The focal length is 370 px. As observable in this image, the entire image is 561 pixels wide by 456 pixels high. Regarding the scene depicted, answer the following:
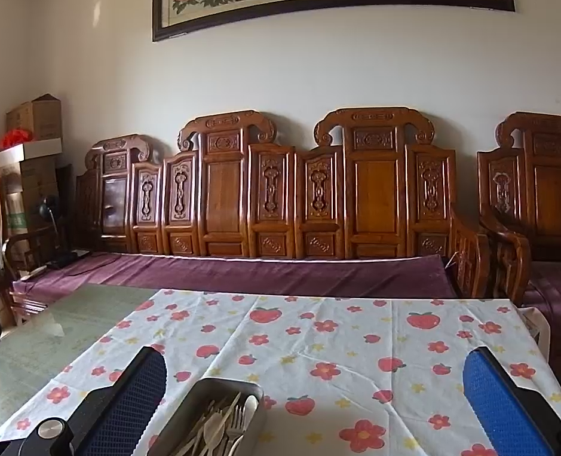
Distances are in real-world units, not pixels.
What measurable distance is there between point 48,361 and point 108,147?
5.059 feet

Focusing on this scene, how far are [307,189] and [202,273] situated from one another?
23.15 inches

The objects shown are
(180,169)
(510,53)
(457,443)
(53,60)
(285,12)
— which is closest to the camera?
(457,443)

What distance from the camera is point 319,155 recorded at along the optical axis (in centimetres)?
162.1

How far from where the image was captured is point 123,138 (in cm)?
193.3

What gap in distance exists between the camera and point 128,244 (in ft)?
6.368

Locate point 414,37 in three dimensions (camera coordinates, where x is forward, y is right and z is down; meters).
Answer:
(1.417, 0.577, -0.868)

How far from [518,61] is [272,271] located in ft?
4.793

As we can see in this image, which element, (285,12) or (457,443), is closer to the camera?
(457,443)

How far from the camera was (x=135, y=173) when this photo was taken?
75.82 inches

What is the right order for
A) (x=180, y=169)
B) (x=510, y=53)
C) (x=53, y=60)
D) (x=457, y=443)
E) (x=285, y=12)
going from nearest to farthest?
(x=457, y=443), (x=510, y=53), (x=285, y=12), (x=180, y=169), (x=53, y=60)

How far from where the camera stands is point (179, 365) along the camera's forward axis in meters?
0.711

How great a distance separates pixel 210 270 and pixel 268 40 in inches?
43.56

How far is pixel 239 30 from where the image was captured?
1.640 meters

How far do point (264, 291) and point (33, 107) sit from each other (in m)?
1.904

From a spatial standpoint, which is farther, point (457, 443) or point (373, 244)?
point (373, 244)

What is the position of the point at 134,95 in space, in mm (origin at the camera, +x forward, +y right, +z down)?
(1892, -839, -754)

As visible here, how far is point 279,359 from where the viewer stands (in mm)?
713

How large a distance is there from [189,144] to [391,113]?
99.4 centimetres

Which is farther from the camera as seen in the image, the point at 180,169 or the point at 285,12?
the point at 180,169

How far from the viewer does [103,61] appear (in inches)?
74.88

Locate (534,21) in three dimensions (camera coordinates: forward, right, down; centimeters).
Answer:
(120.4, 113.8, -99.0)

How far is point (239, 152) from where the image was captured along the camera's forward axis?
1725 millimetres
